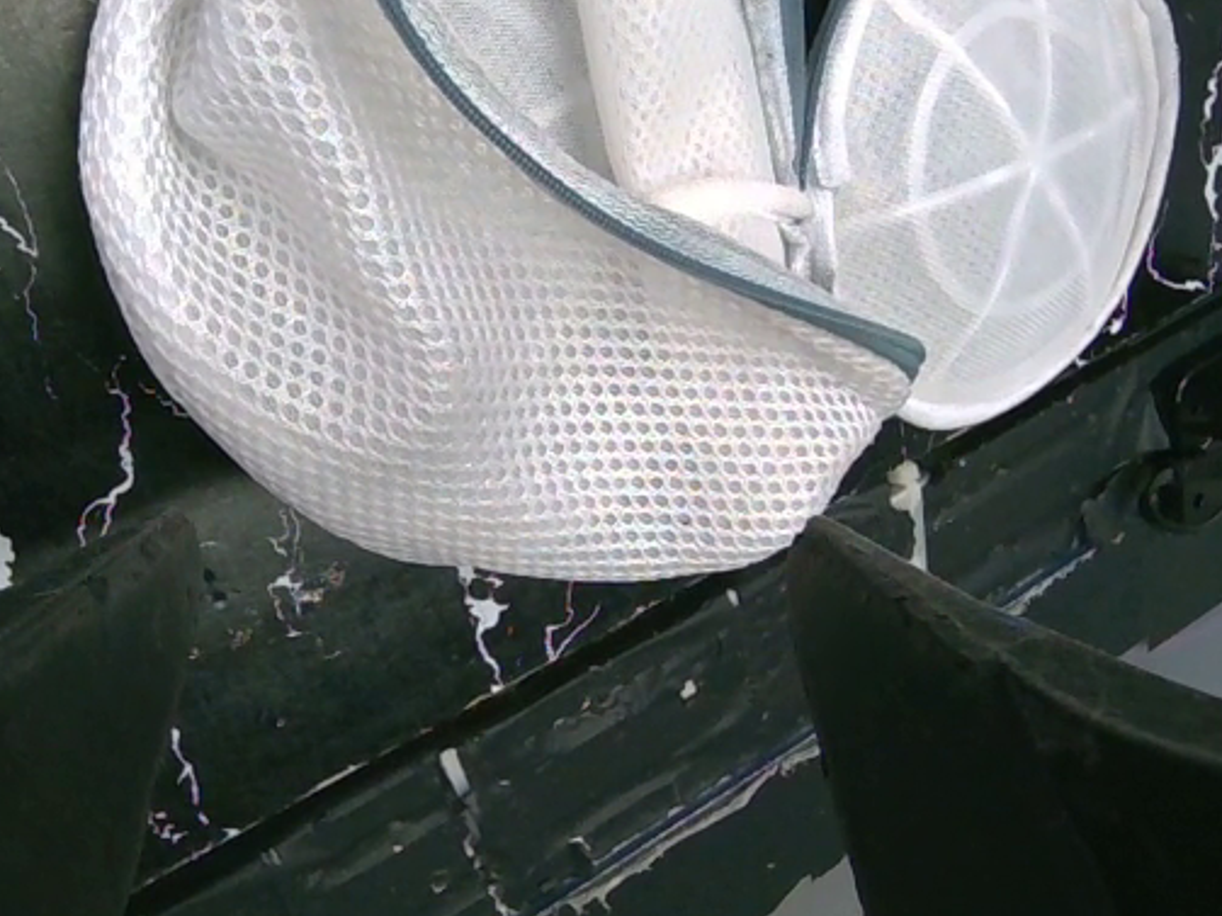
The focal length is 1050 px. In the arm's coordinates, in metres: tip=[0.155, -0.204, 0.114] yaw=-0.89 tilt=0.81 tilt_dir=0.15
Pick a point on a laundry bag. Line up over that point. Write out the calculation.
Laundry bag: pixel (550, 251)
Going straight down, the gripper lands at: (374, 462)
Offset right in the image ≈ 0.032 m
Offset up in the image ≈ 0.037 m
Image right, in the arm's axes = (cos(yaw), sin(yaw)) = (cos(-0.89), sin(-0.89)) = (0.629, -0.777)
Image up, in the arm's axes = (-sin(yaw), cos(yaw)) = (0.777, 0.629)
Move = offset right × image right + offset up × image up = 0.032 × (0.629, -0.777) + 0.037 × (0.777, 0.629) = (0.049, -0.002) m
Goal = tip + move = (0.155, -0.204) + (0.049, -0.002) = (0.204, -0.206) m
Distance to move = √(0.049² + (-0.002)²) = 0.049 m
Lined up before moving (within 0.02 m)? 0.049 ≥ 0.02, so no
